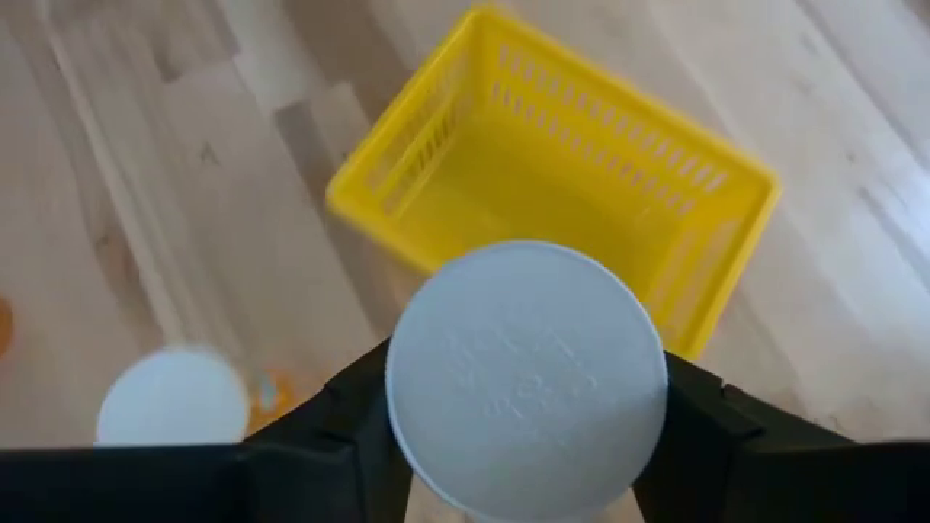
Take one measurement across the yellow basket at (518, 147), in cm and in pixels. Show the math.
Physical size ≈ 15.2 cm
Opposite edges: (395, 100), (727, 295)
Apparent size = sqrt((727 - 395)^2 + (295 - 100)^2) = 385 px
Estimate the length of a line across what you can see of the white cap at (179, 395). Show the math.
Physical size ≈ 4.4 cm
Opposite edges: (106, 395), (247, 395)
Apparent size = 247 - 106 = 141 px
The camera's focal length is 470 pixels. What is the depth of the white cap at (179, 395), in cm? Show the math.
Depth = focal length * physical size / apparent size = 470 * 4.4 / 141 = 14.7 cm
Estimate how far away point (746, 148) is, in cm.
25.8
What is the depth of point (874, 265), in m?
0.247
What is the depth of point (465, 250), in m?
0.233
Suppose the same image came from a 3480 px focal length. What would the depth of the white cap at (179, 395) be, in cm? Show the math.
Depth = focal length * physical size / apparent size = 3480 * 4.4 / 141 = 108.6 cm
